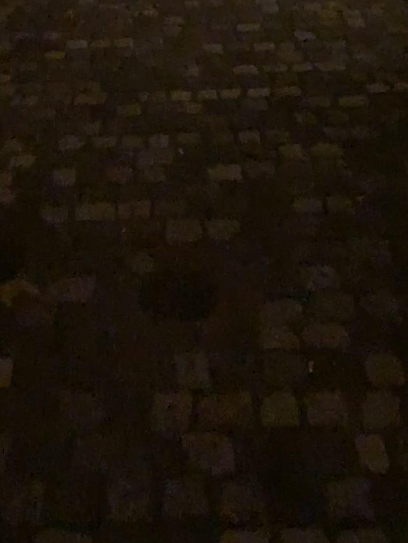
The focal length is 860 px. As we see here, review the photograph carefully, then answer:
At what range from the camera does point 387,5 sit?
3.50 meters

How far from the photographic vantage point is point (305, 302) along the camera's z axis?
6.33 ft

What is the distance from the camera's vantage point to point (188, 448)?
1.59 metres

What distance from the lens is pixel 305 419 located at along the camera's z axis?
1.65 metres

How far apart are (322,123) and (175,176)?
0.54 metres

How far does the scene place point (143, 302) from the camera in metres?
1.94

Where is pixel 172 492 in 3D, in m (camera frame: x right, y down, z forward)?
(-0.06, 0.38, 1.51)

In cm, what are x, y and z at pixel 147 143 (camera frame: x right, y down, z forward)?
(-17, -38, 253)

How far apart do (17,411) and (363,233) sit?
0.96 metres

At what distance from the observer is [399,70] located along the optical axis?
2.95m

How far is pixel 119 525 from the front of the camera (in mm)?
1452

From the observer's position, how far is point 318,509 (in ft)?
4.85

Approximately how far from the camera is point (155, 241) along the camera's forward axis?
6.99 feet

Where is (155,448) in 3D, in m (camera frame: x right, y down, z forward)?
(-0.09, 0.32, 1.59)

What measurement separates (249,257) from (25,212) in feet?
2.01
